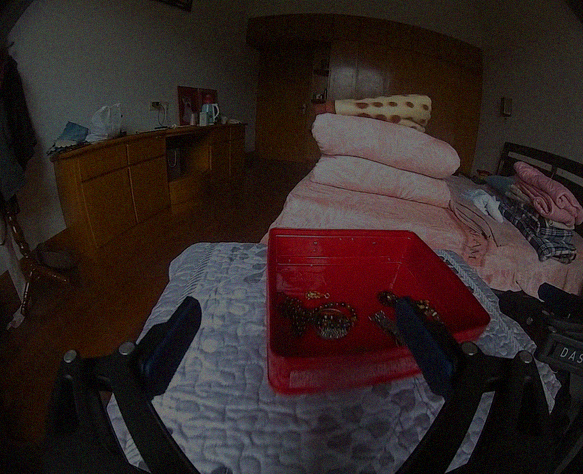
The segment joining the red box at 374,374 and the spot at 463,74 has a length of 3.97 metres.
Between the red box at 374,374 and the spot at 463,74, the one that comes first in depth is the red box at 374,374.
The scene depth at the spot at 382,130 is 0.84 metres.
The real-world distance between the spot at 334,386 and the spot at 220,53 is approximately 3.51 metres.
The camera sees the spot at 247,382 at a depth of 0.20 metres.
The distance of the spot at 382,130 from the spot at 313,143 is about 2.96 metres.
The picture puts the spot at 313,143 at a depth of 3.60 metres.
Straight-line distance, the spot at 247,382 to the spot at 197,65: 3.03 metres.
